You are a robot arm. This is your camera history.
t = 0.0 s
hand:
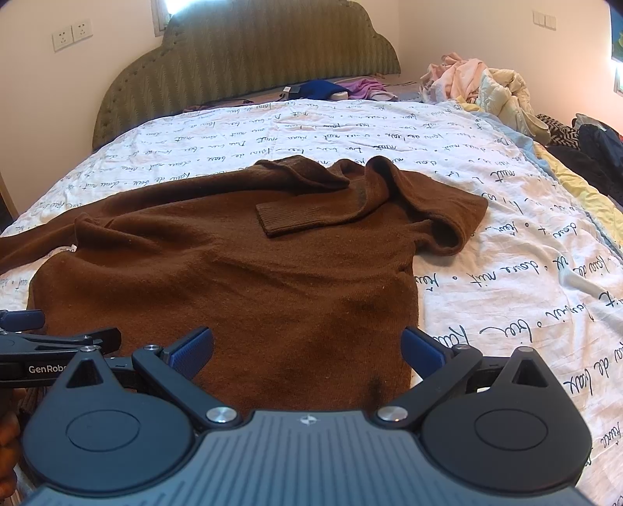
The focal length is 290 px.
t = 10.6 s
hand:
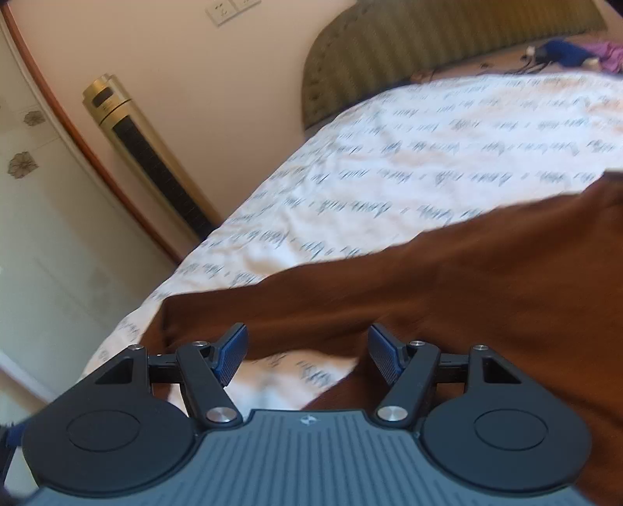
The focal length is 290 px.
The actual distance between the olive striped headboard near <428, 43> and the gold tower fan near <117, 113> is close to 102.4 centimetres.
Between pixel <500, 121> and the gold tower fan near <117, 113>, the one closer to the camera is pixel <500, 121>.
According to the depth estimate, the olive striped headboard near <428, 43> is 74.1 centimetres from the camera.
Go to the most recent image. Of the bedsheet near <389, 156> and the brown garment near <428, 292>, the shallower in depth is the brown garment.
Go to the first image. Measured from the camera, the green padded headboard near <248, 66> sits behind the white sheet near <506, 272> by 90.5 centimetres.
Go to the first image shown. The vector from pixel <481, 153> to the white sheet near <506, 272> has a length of 31.3 centimetres.
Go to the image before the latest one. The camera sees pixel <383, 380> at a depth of 16.9 centimetres.
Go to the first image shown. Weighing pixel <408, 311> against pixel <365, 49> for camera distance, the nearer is pixel <408, 311>.
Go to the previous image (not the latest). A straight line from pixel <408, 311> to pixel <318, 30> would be 168.9 centimetres long.
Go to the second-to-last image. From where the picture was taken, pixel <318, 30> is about 125.6 centimetres away.
